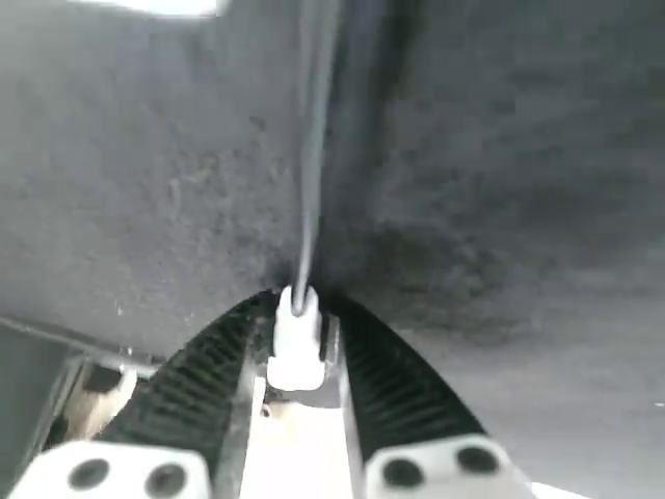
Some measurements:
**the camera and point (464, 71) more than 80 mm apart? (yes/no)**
No

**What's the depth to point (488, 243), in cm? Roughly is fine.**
About 9 cm

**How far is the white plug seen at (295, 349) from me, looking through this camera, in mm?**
About 120 mm

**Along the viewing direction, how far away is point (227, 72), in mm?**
About 68 mm

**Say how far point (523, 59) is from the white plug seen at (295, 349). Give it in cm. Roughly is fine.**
About 9 cm

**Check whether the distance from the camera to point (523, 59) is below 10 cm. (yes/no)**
Yes

